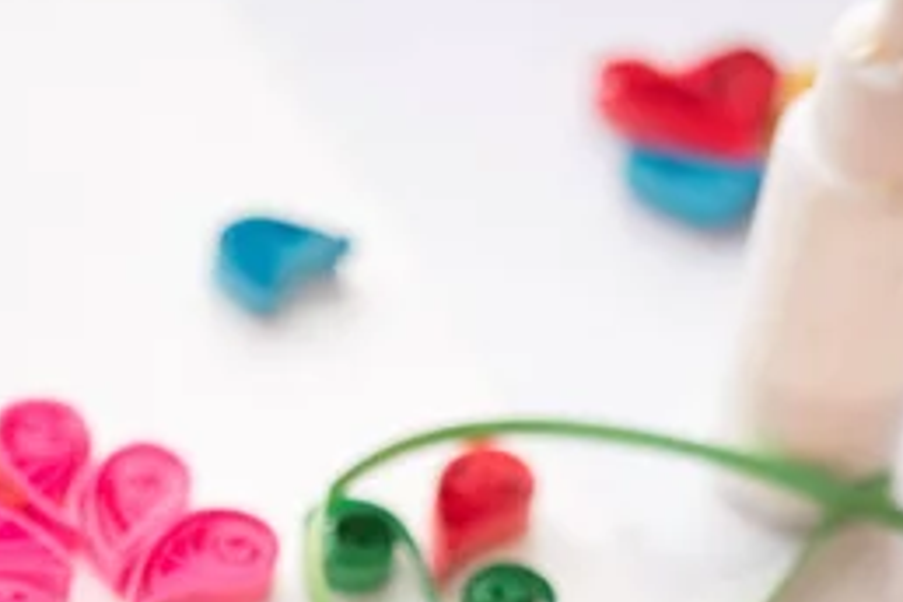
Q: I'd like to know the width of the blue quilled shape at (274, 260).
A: 1.3 cm.
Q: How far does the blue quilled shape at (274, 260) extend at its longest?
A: 1.9 cm.
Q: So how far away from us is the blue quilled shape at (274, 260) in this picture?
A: 45.9 cm.
